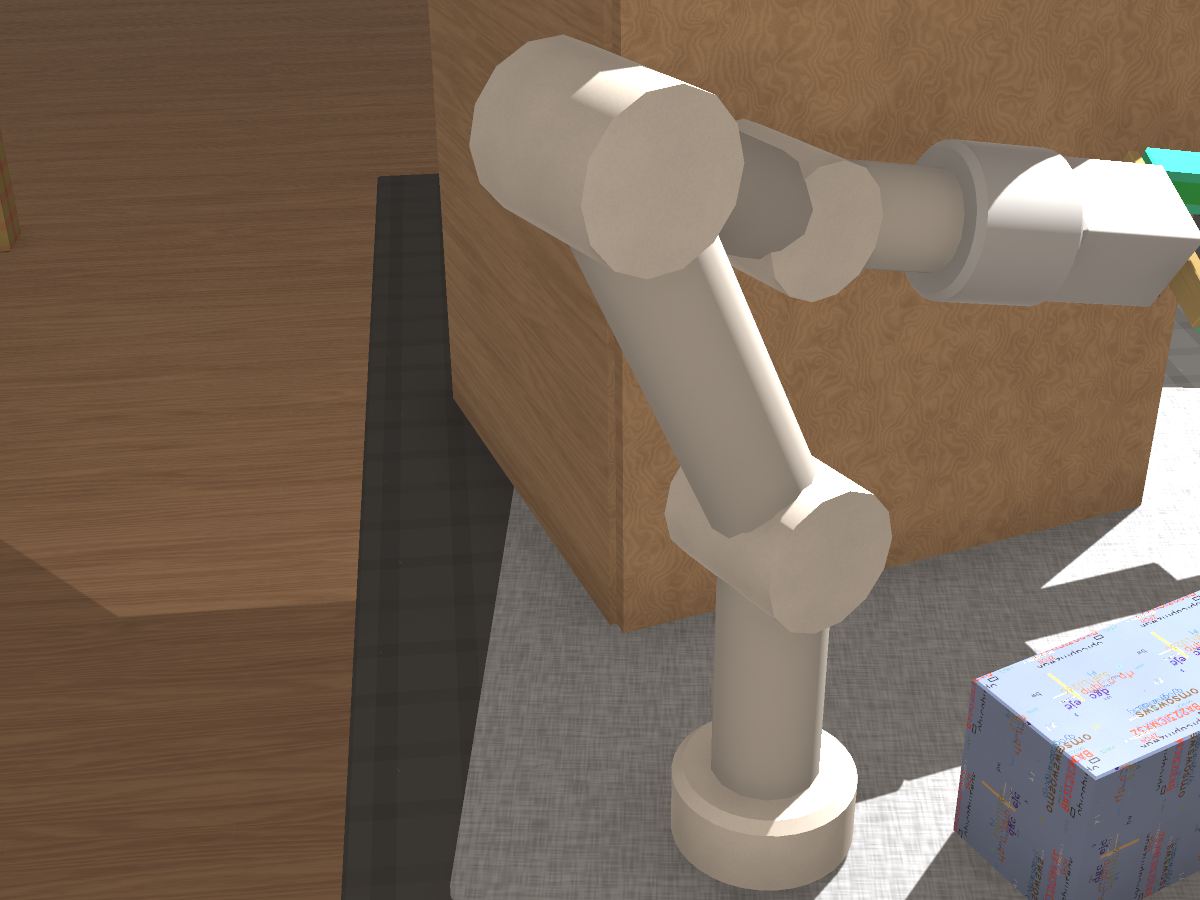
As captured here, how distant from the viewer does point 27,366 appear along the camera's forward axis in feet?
8.760

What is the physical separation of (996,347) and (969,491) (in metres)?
0.078

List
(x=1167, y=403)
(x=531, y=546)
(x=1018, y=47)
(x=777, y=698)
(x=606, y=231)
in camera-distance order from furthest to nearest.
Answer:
(x=1167, y=403) > (x=531, y=546) > (x=1018, y=47) > (x=777, y=698) > (x=606, y=231)

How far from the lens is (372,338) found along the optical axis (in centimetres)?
103.4

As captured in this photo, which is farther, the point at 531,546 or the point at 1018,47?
the point at 531,546

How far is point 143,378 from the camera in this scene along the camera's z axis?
8.621 feet

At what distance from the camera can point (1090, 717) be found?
1.905ft

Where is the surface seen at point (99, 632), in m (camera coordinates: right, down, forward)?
(-0.624, 0.228, 2.023)

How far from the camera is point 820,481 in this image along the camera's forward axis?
543mm

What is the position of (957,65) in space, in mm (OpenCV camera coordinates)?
(150, -161, 679)

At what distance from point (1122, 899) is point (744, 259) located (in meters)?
0.274

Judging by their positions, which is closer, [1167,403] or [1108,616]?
[1108,616]

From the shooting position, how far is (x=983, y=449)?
78.7 centimetres

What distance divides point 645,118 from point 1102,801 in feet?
0.973

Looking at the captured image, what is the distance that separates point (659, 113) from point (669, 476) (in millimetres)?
312

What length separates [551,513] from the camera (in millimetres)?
815

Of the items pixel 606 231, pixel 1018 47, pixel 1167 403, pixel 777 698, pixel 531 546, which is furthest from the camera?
pixel 1167 403

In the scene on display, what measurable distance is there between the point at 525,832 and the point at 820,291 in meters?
0.241

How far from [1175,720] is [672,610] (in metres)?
0.250

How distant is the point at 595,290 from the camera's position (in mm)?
480

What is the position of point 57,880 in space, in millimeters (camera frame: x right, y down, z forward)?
(-552, 438, 1652)

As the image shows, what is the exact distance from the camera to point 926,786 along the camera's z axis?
2.169ft

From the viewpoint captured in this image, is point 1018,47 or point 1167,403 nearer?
point 1018,47
